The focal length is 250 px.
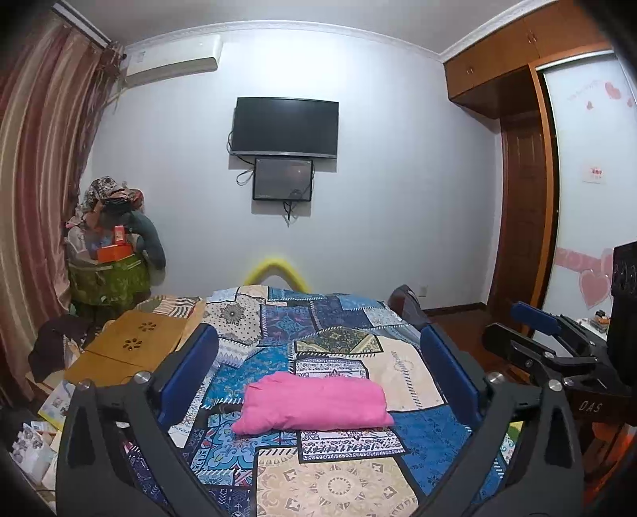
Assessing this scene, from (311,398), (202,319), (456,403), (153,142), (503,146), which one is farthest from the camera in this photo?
(503,146)

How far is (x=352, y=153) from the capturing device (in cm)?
166.8

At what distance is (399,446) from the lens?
0.293m

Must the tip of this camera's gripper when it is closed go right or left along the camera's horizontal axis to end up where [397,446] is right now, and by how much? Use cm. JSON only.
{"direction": "right", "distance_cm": 12.6}

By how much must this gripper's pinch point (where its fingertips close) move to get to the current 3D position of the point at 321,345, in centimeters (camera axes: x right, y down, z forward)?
(0.4, 21.1, 51.5)

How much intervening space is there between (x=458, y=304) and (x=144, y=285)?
9.139 ft

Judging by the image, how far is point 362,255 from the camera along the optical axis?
184.5cm

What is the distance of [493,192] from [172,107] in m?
2.992

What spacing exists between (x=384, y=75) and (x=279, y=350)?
209.1 cm

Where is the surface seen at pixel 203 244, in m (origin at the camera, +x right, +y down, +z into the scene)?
(-0.839, -0.088, 1.626)

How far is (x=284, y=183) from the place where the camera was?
1567mm

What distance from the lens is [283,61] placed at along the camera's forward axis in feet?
4.666

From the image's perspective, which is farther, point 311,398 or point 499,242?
point 499,242

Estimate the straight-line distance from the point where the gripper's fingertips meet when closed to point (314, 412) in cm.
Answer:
30.6

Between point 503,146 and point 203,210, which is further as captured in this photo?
point 503,146

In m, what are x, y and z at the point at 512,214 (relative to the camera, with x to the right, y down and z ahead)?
(1.838, -0.400, 1.764)

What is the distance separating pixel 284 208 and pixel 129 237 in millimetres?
1130

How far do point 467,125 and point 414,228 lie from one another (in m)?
1.201

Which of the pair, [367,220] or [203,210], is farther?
[367,220]

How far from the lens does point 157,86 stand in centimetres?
127.8

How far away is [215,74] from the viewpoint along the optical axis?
1.357 meters

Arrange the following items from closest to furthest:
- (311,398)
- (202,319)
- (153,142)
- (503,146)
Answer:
(311,398)
(202,319)
(153,142)
(503,146)

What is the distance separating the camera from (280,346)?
2.142 feet

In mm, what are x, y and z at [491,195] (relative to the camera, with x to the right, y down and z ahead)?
(1714, -612, 1952)

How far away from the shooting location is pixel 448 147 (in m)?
1.778

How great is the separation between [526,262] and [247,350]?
2270 mm

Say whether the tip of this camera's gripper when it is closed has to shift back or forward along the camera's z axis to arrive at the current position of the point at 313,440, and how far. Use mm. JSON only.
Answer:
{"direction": "forward", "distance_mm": 170}
